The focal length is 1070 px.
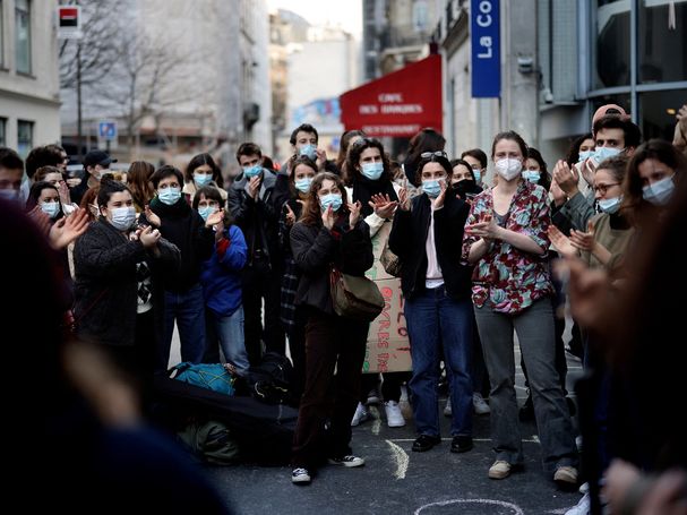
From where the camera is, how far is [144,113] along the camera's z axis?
45223 mm

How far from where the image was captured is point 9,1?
26.0 m

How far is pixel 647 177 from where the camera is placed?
14.7ft

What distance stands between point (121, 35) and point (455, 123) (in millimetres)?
23713

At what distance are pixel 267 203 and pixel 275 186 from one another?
0.71 ft

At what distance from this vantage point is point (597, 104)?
14240mm

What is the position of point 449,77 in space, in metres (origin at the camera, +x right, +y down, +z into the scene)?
(2.53, -4.27, 25.37)

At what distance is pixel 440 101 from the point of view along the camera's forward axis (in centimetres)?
2608

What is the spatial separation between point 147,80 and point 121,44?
1264 cm

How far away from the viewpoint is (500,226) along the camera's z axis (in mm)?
6496

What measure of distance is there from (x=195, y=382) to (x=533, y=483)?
2.42 meters

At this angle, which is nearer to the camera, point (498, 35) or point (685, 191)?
point (685, 191)

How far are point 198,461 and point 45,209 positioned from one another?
2.20 meters

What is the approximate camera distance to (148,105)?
4722 cm

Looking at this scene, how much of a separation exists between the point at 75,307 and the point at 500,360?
2.74 metres

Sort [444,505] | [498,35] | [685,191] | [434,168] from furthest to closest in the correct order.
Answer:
1. [498,35]
2. [434,168]
3. [444,505]
4. [685,191]

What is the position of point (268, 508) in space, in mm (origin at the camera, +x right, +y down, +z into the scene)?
(-430, 1448, 6160)

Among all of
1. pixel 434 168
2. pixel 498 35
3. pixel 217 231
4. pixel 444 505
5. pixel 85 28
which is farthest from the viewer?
pixel 85 28

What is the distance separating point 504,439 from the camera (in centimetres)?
664

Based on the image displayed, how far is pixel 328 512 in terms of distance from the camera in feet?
19.9

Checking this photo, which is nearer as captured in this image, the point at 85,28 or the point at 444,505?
the point at 444,505

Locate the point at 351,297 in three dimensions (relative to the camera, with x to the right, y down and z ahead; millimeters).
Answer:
(49, 243, 6551)

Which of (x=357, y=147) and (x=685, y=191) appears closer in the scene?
(x=685, y=191)
